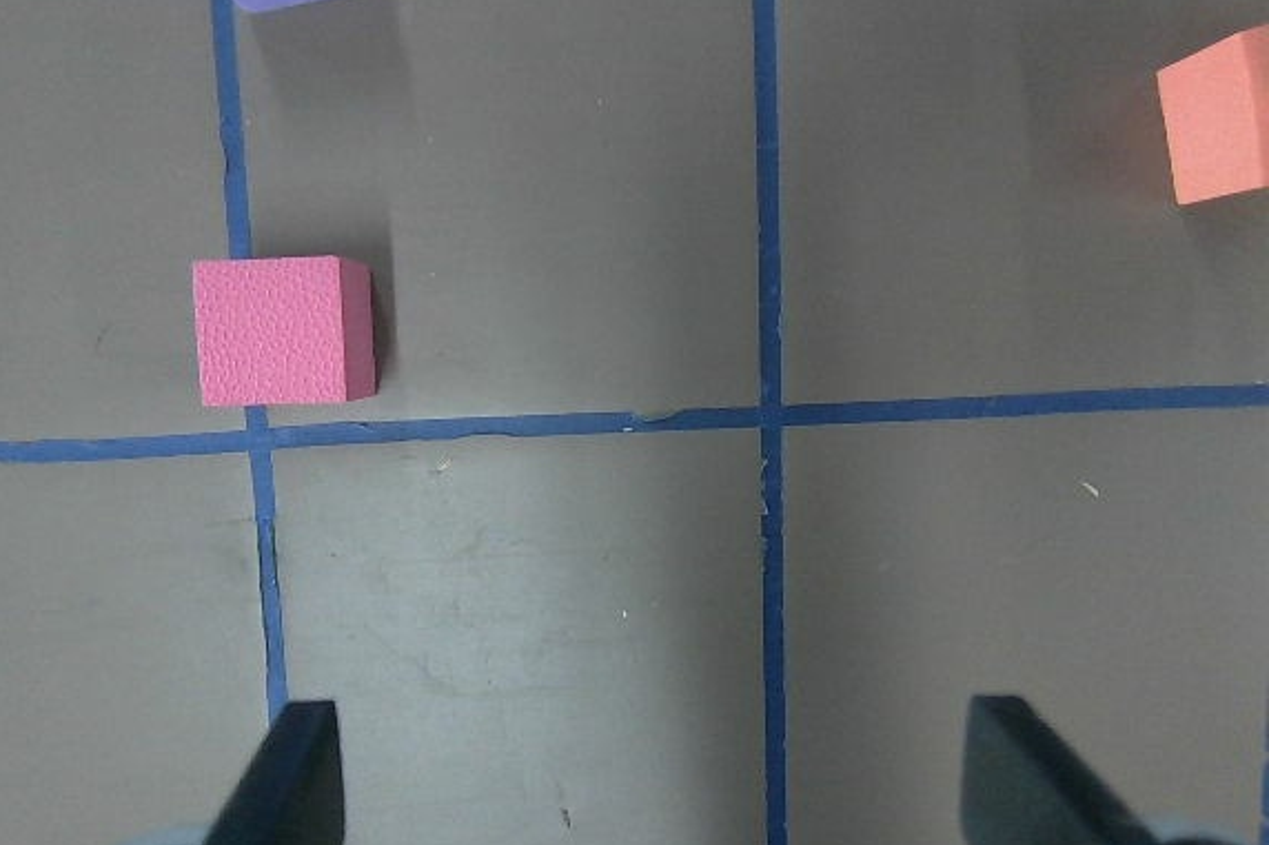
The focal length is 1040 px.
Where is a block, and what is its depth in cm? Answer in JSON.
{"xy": [280, 322], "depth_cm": 41.7}
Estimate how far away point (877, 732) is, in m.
0.497
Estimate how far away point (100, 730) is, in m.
0.505
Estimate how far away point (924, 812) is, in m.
0.502
